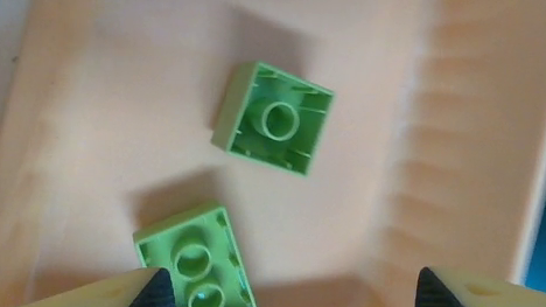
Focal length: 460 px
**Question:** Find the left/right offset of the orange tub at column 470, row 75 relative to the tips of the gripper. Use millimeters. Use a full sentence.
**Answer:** Compared with the fingertips, the orange tub at column 470, row 75 sits off to the side by 73 mm right.

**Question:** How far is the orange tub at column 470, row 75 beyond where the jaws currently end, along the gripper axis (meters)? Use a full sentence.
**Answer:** Depth-wise, along the approach, the orange tub at column 470, row 75 lies in front of the fingers by 0.105 m.

